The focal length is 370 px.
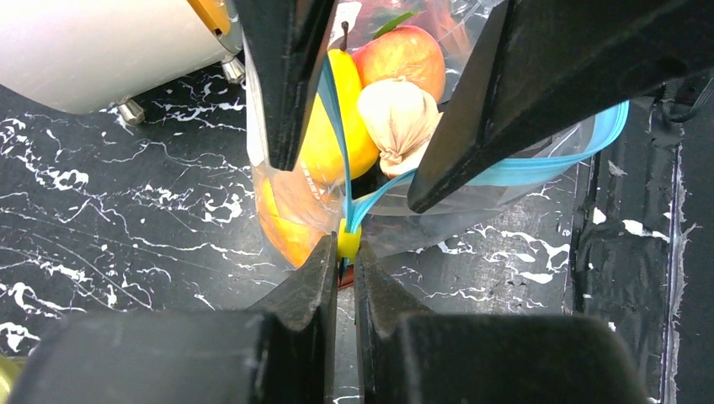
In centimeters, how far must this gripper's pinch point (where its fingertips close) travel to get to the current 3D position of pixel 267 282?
21.7

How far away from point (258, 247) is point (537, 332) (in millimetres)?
340

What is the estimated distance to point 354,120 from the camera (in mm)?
232

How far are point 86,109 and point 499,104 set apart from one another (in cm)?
40.0

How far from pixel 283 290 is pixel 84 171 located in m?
0.427

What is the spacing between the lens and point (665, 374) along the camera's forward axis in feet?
0.922

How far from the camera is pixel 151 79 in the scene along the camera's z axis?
342 mm

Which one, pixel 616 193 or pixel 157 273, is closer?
pixel 616 193

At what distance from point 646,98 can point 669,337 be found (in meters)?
0.216

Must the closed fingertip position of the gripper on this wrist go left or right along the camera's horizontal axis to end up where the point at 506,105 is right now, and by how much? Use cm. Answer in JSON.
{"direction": "right", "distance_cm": 3.7}

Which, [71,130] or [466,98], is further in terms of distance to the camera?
[71,130]

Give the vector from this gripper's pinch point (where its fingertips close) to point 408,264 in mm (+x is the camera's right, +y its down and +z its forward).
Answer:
(55, 35, 182)

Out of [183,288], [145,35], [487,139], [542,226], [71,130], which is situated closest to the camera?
[487,139]

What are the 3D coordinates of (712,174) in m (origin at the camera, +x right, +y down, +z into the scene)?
(0.316, -0.027, 0.315)

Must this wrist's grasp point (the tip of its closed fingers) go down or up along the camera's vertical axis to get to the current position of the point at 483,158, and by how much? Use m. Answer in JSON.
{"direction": "up", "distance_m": 0.031}

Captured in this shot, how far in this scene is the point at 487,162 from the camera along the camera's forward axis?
3.68 inches

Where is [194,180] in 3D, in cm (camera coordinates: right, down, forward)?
(-16.5, -2.6, 38.5)

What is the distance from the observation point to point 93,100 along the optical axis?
1.109 ft

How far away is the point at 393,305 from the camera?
84mm

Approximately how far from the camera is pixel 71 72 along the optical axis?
0.961 feet

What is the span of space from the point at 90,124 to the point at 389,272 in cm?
38.8

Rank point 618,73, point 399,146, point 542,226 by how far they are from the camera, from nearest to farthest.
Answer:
1. point 618,73
2. point 399,146
3. point 542,226

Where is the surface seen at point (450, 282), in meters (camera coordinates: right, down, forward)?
(0.088, 0.068, 0.323)

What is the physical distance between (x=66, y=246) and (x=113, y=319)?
45.1 centimetres

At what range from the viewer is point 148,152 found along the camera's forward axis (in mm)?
402

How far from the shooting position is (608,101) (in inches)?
2.64

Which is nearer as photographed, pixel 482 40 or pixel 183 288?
pixel 482 40
